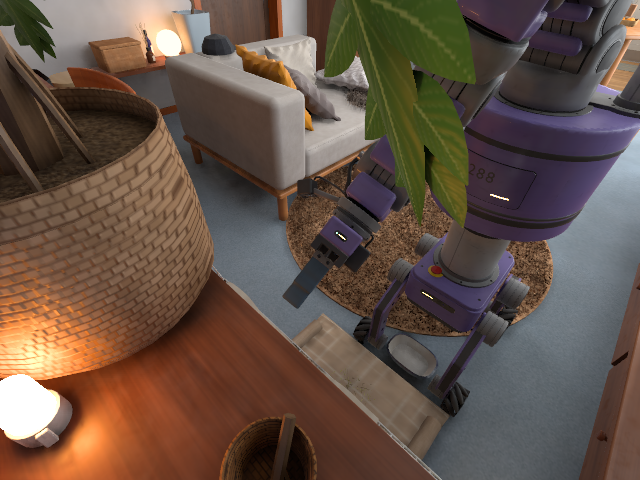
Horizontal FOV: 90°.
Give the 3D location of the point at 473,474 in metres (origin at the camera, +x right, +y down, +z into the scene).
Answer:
(0.452, 0.690, 0.942)

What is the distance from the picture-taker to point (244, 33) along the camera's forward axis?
3.158 m

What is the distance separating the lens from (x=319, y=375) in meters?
0.450

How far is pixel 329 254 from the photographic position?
43.7cm

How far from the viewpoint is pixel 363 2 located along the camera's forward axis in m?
0.136

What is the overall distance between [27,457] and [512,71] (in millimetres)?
936

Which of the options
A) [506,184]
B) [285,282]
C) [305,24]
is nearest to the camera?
[506,184]

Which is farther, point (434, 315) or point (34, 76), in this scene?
point (434, 315)

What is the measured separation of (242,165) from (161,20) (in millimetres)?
1701

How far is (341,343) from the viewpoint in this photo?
1.183 m

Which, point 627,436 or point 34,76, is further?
point 627,436

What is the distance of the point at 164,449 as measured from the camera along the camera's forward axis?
1.247 ft

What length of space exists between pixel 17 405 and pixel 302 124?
138.2 cm

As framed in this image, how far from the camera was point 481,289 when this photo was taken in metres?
0.940

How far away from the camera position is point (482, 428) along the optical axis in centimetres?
103.3

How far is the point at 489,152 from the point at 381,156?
0.345m

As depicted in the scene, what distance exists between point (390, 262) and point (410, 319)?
1.071 ft

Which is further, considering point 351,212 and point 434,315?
point 434,315

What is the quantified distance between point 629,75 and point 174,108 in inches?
216.80

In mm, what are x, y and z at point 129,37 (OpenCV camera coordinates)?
(-1365, -1451, 2294)

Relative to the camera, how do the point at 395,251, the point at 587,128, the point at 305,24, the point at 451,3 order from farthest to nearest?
the point at 305,24 → the point at 395,251 → the point at 587,128 → the point at 451,3

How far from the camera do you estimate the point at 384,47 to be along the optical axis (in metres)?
0.141

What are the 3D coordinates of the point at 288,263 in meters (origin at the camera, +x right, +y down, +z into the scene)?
(-0.152, 0.114, 1.549)
